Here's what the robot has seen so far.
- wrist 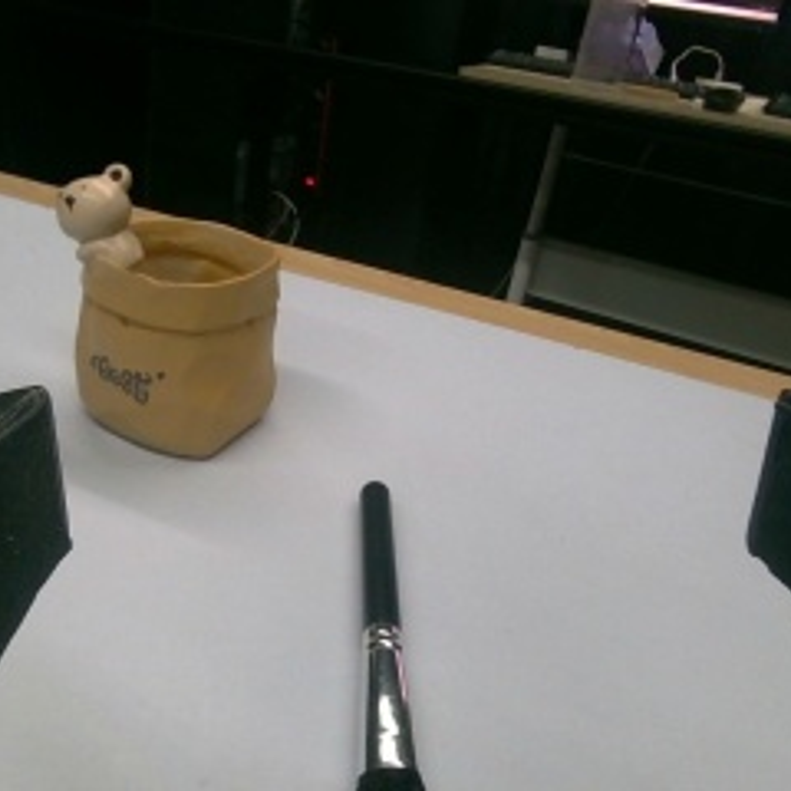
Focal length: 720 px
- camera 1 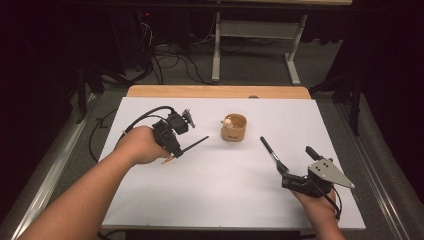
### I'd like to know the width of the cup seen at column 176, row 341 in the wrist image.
7.5 cm

